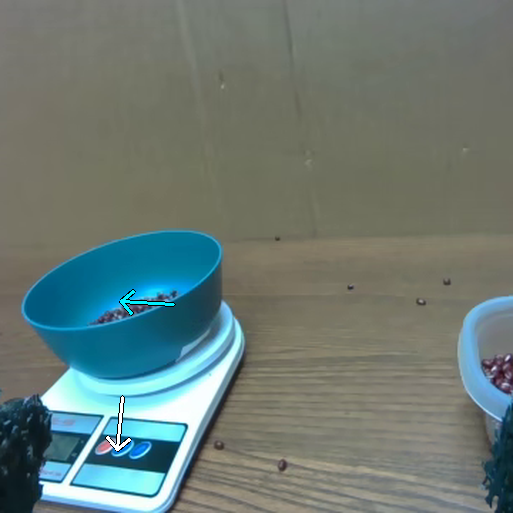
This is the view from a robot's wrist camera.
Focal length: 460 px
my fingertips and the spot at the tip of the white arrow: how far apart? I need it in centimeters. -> Approx. 27.7 cm
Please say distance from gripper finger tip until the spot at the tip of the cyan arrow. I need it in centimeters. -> Approx. 40.2 cm
